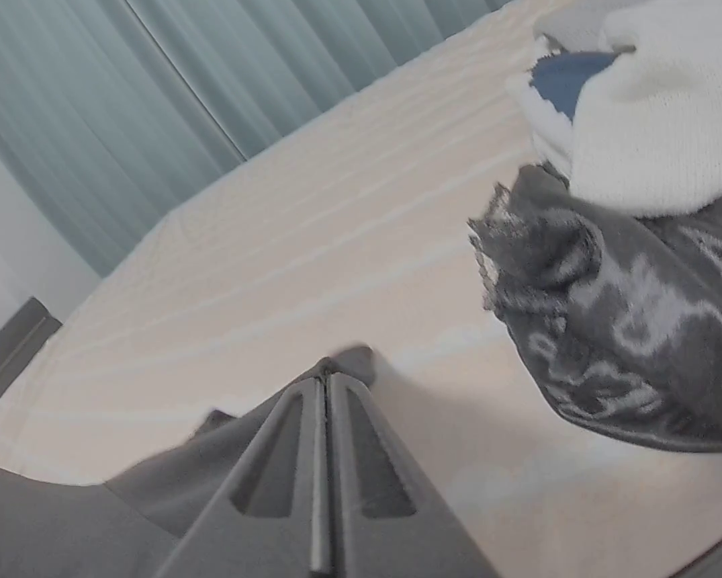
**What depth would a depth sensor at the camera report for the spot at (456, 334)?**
194 millimeters.

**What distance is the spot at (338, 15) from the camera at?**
955 millimeters.

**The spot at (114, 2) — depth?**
883 millimeters.

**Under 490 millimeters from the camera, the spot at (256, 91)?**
No.

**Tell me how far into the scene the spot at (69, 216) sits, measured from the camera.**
1670 millimeters.

